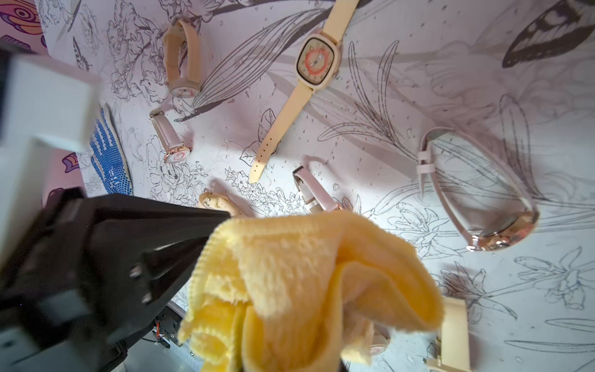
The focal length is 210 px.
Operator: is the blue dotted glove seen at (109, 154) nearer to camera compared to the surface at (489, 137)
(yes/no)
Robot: No
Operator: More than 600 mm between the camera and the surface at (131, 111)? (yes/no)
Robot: No
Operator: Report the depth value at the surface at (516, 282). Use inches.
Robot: 5.6 in
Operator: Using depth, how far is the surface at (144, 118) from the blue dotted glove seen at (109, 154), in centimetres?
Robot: 13.8 cm
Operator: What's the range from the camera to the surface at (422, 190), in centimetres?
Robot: 15.4 cm
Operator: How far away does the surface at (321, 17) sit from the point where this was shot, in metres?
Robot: 0.161 m
